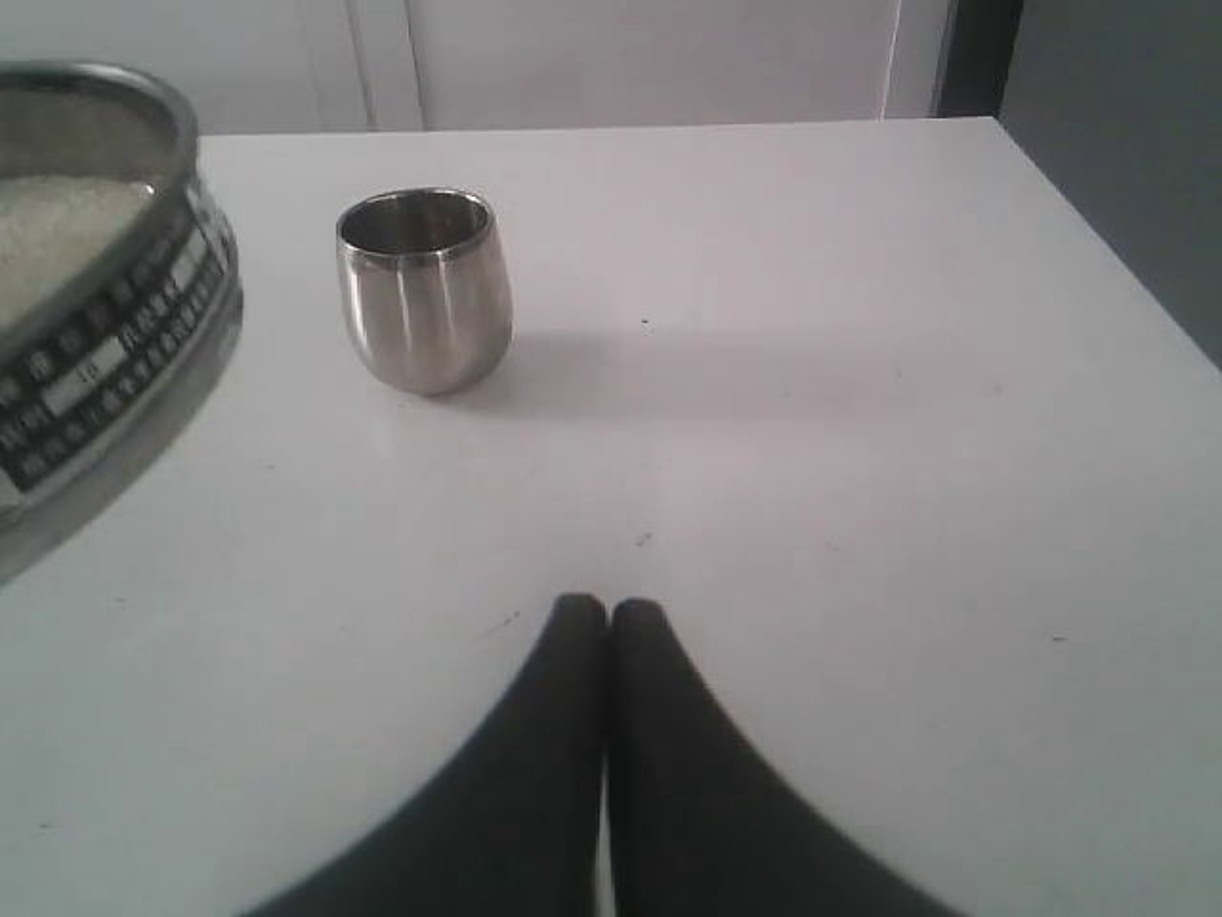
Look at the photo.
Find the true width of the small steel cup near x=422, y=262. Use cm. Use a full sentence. The width across the small steel cup near x=422, y=262 works out to 7.2 cm.
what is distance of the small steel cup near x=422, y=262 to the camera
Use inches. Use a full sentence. Measured from the camera, the small steel cup near x=422, y=262 is 15.2 in away.
